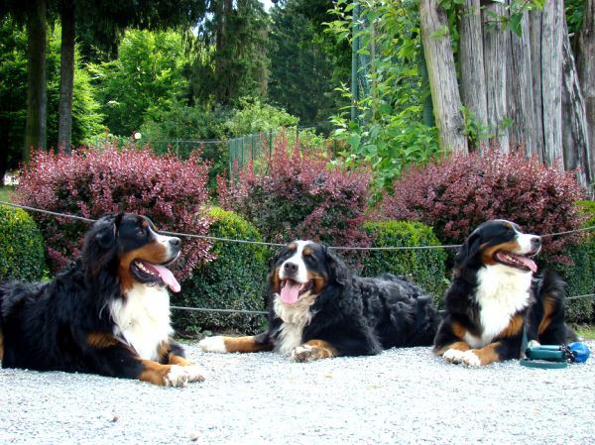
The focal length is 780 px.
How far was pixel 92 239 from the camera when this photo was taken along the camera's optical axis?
6.05 meters

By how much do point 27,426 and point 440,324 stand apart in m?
4.10

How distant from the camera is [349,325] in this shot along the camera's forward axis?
289 inches

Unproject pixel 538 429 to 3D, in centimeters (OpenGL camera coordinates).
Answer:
(148, -127, -480)

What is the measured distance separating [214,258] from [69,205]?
1616 mm

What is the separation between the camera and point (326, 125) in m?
55.5

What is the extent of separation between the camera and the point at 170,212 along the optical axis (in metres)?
8.03

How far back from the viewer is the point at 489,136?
11.6m

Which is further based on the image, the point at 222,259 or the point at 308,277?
the point at 222,259

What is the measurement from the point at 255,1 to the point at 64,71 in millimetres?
12478

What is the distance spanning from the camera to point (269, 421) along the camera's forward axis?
4.83 m

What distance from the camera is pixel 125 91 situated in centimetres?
4591

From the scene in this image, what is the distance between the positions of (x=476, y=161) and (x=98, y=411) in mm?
6614

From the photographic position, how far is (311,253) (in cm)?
725

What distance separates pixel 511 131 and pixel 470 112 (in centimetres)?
121

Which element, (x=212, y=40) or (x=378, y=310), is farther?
(x=212, y=40)

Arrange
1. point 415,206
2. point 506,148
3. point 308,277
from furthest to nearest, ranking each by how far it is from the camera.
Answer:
1. point 506,148
2. point 415,206
3. point 308,277

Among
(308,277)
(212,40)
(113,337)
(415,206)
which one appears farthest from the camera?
(212,40)

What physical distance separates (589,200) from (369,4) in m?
4.68

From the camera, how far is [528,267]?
22.8 ft

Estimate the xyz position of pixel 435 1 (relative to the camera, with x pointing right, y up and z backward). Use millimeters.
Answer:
(2013, 3218, -11352)

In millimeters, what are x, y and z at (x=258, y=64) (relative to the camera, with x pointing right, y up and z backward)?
(-1815, 7307, -36156)

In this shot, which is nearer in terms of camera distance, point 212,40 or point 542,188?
point 542,188
